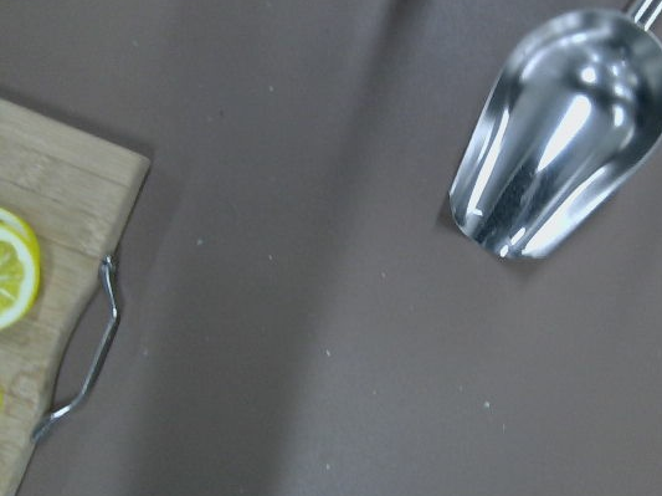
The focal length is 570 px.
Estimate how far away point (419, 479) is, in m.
0.35
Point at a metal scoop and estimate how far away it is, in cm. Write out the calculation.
Pixel: (578, 108)
Endpoints: (506, 60), (660, 137)
Size in the image = √((660 - 506)² + (137 - 60)²) = 172 px
Physical size ≈ 9.7 cm
Distance = focal length × physical size / size in the image = 570 × 9.7 / 172 = 32.1 cm
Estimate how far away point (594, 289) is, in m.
0.36
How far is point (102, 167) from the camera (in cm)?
32.9
